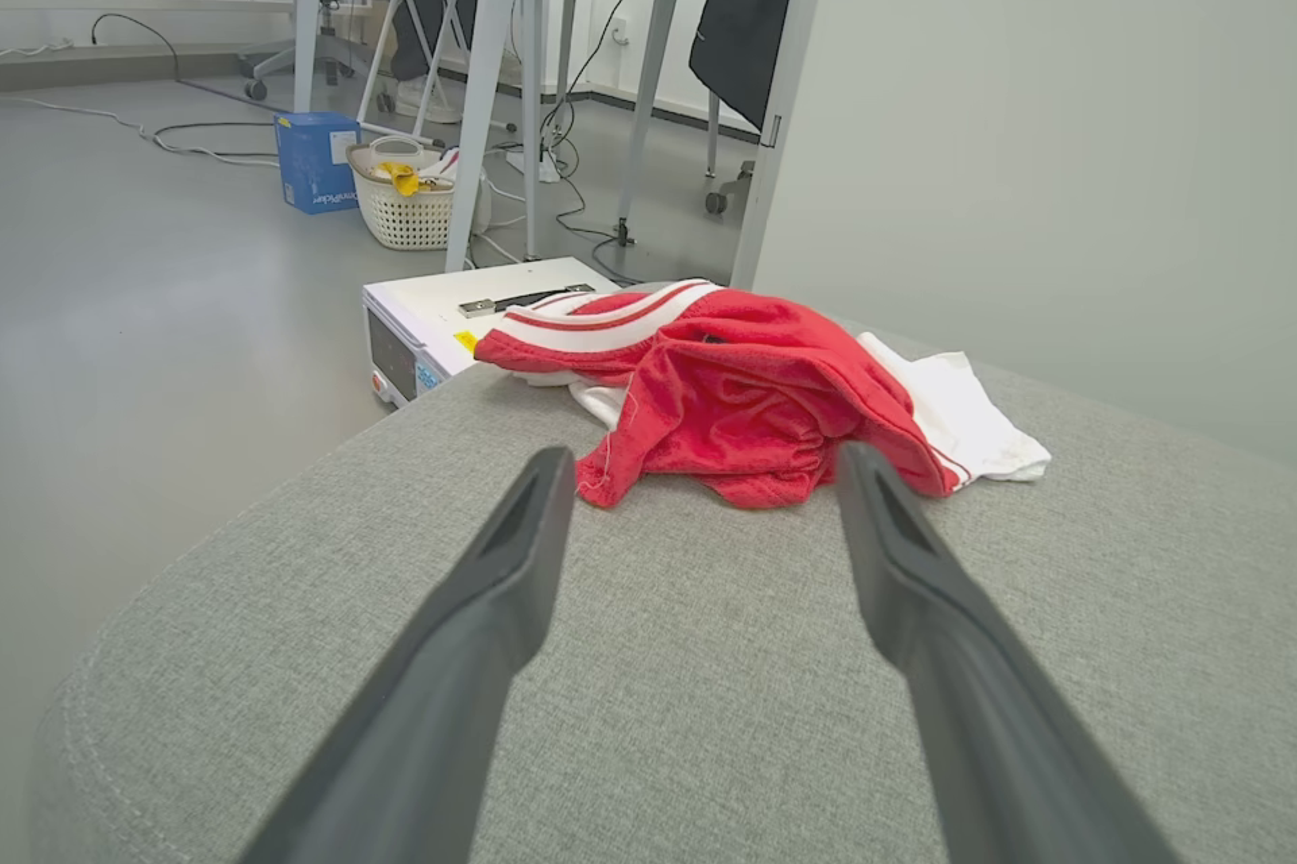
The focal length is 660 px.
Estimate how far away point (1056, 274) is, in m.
0.61
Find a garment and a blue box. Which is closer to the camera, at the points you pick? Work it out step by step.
Garment: pixel (725, 380), depth ≈ 28.1 cm
Blue box: pixel (317, 132), depth ≈ 125.4 cm
Depths: 28.1 < 125.4
Closer: garment
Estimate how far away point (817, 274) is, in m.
0.73
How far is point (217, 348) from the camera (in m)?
0.97
